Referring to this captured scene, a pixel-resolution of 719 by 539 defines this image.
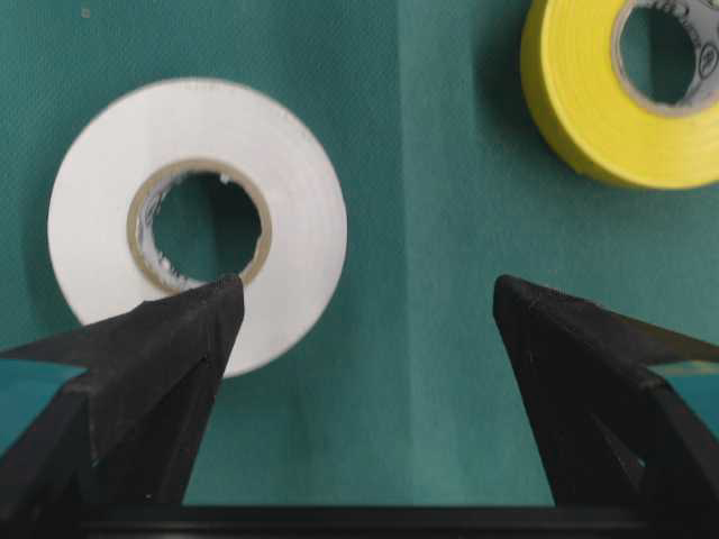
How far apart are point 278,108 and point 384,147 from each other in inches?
1.42

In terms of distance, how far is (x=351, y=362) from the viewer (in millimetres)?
208

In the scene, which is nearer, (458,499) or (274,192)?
(274,192)

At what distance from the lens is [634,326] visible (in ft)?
0.405

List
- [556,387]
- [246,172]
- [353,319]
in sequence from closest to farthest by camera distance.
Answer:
[556,387] → [246,172] → [353,319]

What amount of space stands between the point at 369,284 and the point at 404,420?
4.2 cm

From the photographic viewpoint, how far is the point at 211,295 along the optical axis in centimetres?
14.4

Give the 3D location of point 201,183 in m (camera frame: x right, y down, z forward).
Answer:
(-0.041, -0.023, 0.200)

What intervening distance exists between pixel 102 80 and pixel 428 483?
0.148 metres

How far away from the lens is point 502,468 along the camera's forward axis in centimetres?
21.4

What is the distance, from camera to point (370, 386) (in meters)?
0.209

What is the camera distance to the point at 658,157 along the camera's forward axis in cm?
19.0

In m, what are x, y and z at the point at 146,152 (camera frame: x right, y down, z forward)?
(-0.051, -0.028, 0.180)

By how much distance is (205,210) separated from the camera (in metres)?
0.201

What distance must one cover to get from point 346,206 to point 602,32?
82 millimetres

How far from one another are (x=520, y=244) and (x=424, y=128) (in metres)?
0.044

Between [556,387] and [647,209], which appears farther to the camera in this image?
[647,209]

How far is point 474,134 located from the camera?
0.676 feet

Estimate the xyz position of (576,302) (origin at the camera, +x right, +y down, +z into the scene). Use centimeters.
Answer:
(4.4, 0.7, 13.6)

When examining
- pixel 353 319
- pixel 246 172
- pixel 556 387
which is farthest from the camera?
pixel 353 319

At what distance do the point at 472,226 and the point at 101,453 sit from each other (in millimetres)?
136

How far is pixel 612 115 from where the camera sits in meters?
0.188

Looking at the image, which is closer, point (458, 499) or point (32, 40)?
point (32, 40)
